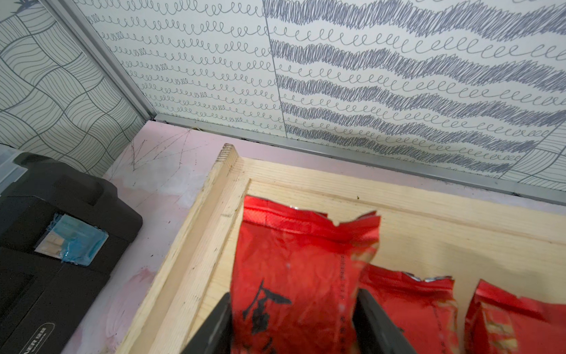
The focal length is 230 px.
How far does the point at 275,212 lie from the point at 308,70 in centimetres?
32.7

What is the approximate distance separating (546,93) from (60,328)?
0.706m

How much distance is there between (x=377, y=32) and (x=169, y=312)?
34.5cm

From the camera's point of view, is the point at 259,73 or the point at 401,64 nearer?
the point at 401,64

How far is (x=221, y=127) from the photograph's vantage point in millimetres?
559

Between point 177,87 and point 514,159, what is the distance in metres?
0.653

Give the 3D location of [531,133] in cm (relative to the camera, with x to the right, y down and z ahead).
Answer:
(36.2, -5.9, 31.5)

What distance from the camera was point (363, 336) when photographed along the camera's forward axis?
0.282 ft

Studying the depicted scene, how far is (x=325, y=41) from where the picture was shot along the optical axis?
31.7 cm

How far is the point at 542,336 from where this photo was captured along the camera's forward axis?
10.2 cm

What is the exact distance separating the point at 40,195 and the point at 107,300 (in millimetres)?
189

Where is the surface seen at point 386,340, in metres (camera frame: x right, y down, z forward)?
(0.032, 0.046, 0.069)

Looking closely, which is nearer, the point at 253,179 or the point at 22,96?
the point at 253,179

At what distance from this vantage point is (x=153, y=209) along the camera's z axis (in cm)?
45.4

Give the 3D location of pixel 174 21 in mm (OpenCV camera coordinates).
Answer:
(-180, -242, 385)

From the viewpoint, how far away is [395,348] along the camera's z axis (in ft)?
0.218

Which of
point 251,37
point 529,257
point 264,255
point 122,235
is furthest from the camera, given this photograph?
point 122,235

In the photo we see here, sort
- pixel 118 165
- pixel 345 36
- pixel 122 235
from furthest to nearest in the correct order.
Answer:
pixel 118 165 → pixel 122 235 → pixel 345 36

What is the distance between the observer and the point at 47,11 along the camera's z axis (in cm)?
41.9

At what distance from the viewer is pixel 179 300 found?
15.5 centimetres

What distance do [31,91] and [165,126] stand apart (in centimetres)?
21.9

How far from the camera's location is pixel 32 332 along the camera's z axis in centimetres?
30.5
